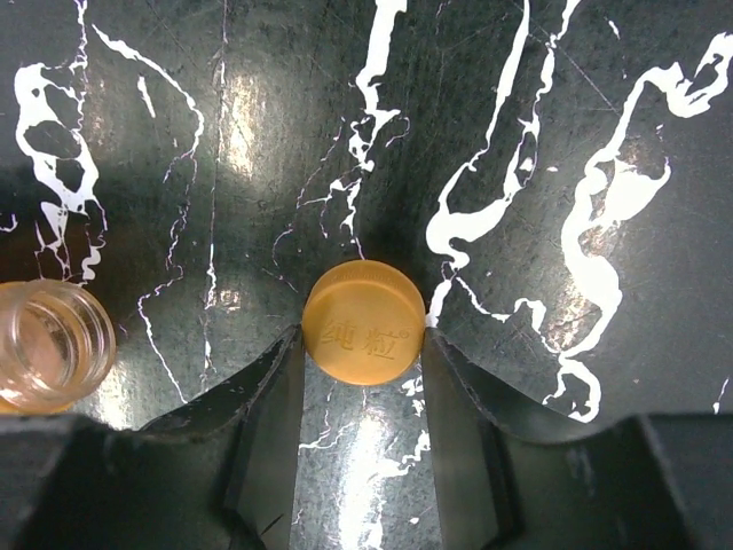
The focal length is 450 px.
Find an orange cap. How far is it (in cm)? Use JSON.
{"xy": [364, 309], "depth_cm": 13.1}
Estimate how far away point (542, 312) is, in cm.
14.5
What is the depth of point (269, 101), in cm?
12.8
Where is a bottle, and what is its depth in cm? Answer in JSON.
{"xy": [57, 332], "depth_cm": 13.7}
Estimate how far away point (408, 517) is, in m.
0.187
